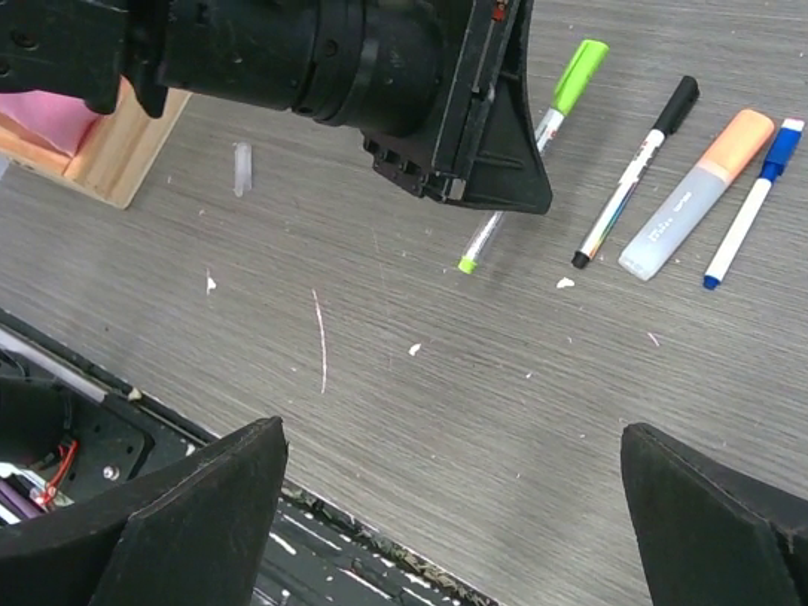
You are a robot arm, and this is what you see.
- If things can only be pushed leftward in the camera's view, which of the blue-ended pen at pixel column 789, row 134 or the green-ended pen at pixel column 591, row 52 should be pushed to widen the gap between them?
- the green-ended pen
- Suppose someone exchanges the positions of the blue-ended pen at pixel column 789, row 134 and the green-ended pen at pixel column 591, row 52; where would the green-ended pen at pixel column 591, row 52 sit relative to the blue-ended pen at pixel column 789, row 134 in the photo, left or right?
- right
